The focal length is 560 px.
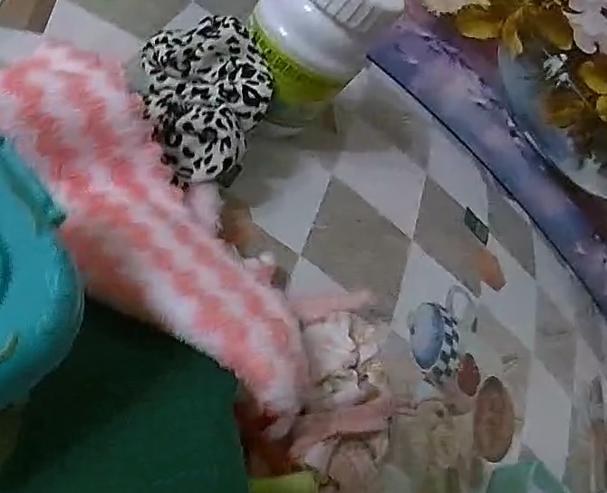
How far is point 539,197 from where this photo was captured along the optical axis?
44.7 centimetres

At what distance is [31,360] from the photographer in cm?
9.3

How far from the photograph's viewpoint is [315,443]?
19.1cm

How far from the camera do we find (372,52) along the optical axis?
409 mm

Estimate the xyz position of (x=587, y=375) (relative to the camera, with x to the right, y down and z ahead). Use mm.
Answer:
(240, 87, 408)

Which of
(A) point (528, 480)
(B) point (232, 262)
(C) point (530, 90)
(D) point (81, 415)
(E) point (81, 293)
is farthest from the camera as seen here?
(C) point (530, 90)

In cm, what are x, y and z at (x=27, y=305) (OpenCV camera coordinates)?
(-5.2, 1.0, 9.6)

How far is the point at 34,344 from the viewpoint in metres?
0.094

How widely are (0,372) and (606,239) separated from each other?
1.631 feet

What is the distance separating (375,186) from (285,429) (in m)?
0.183

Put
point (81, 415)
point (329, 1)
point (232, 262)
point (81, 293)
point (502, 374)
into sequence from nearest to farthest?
point (81, 293)
point (81, 415)
point (232, 262)
point (329, 1)
point (502, 374)

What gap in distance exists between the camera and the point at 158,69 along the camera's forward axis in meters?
0.249

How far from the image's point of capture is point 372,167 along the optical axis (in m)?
0.340

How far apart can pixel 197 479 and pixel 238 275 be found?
0.228 ft

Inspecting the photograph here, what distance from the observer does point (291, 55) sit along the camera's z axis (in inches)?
9.73

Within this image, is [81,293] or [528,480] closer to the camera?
[81,293]

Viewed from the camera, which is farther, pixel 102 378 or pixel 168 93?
pixel 168 93

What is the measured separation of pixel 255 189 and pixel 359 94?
5.66 inches

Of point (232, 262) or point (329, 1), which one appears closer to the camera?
point (232, 262)

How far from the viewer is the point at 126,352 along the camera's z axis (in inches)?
5.91

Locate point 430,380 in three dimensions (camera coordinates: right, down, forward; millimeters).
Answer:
(70, 67, 286)

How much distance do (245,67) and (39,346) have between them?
0.575 ft

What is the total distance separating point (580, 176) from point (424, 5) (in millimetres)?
183
